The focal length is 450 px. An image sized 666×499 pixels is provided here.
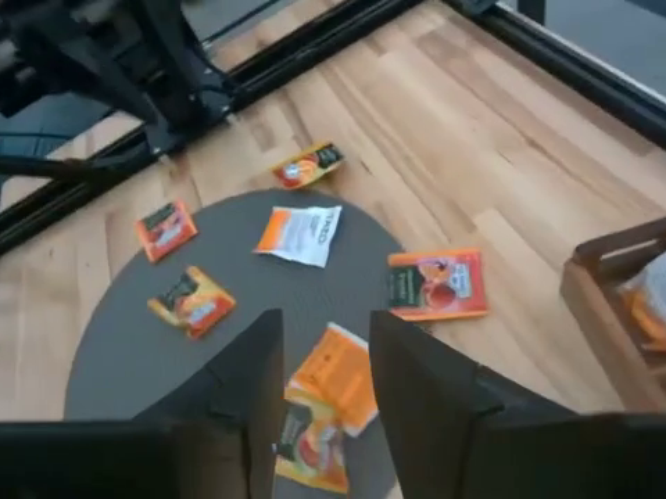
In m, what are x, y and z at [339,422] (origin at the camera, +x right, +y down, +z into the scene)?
(0.004, 0.132, 0.344)

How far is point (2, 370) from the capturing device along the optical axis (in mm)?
489

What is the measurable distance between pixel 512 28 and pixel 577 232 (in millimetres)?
260

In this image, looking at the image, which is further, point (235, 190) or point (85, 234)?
point (85, 234)

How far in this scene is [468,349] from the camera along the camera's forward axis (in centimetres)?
35.3

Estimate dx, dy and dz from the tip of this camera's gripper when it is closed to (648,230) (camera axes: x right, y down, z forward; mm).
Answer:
(195, -31, 188)

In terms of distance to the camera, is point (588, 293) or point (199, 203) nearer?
point (588, 293)

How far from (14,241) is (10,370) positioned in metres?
0.213

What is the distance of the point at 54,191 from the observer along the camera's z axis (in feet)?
2.029

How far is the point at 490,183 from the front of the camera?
0.426 m

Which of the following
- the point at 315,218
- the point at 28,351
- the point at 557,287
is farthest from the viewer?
the point at 28,351

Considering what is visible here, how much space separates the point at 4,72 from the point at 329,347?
297 mm

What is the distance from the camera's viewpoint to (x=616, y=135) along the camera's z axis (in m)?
0.414

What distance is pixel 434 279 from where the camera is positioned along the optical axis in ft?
1.266

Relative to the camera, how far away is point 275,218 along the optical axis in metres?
0.475

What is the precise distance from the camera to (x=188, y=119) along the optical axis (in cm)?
58.9

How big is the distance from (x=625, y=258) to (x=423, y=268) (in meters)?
0.140

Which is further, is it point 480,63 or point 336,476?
point 480,63

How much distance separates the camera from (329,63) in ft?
1.971

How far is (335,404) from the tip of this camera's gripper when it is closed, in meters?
0.263

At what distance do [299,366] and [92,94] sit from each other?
0.257m

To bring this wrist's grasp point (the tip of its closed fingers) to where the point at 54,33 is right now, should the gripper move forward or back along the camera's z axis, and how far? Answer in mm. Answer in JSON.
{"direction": "forward", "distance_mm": 117}

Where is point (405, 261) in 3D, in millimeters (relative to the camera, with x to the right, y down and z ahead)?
(63, 10, 405)

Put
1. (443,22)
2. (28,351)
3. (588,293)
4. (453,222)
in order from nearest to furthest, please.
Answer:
(588,293)
(453,222)
(28,351)
(443,22)

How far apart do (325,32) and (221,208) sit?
0.990ft

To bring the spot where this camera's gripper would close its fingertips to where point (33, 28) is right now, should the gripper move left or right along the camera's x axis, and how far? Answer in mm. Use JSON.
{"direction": "left", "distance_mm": 157}

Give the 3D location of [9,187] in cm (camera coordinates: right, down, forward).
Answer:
(-54.1, -10.4, 69.6)
